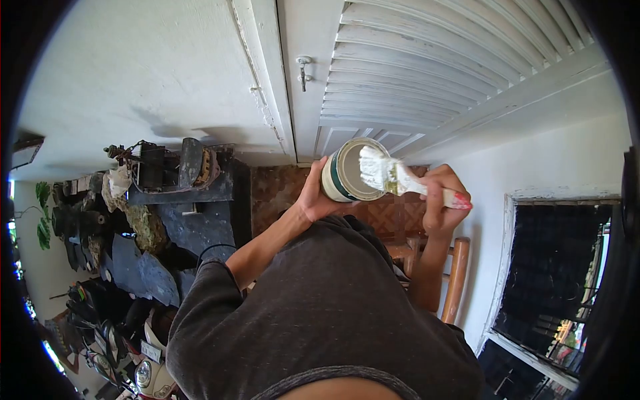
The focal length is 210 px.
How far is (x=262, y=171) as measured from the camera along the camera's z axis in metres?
1.41

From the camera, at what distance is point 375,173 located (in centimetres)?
31.6

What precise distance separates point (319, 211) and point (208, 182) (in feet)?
1.58

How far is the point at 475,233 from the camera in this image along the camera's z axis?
3.373 feet

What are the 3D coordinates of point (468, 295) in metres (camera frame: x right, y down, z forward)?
(0.961, 0.647, 1.006)

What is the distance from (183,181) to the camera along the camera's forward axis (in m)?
0.56

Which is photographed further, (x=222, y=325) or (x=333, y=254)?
(x=333, y=254)

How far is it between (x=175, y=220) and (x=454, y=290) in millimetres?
1554

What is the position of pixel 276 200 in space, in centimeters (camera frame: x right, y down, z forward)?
(-32.7, 1.4, 137.8)

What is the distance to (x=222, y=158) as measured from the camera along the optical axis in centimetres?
80.3

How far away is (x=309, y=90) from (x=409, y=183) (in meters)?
0.33

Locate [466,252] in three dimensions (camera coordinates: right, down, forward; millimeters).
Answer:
(757, 290, 879)

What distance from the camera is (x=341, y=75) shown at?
15.02 inches

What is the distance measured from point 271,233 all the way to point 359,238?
18.7 cm

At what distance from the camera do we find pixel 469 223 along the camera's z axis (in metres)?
1.08

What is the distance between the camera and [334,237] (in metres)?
0.41

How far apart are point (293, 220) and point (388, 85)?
1.254ft

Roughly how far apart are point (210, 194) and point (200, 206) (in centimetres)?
14.6

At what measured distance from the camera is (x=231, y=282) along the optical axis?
307mm
